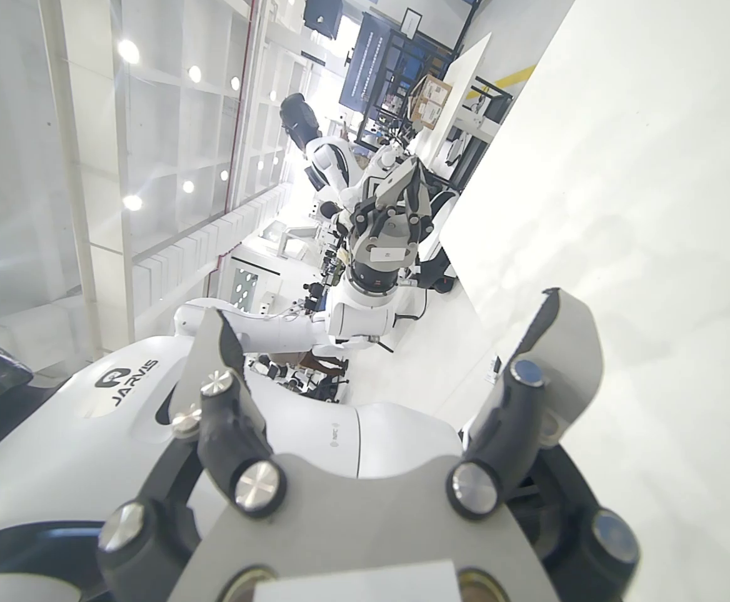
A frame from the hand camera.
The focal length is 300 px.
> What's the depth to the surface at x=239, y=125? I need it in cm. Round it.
It's roughly 487 cm from the lens.
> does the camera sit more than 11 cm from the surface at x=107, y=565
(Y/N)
N
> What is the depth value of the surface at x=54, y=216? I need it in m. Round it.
Depth: 3.04 m.
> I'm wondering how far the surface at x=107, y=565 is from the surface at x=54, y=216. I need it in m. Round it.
My estimate is 4.47 m.
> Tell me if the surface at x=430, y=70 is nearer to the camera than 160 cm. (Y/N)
N
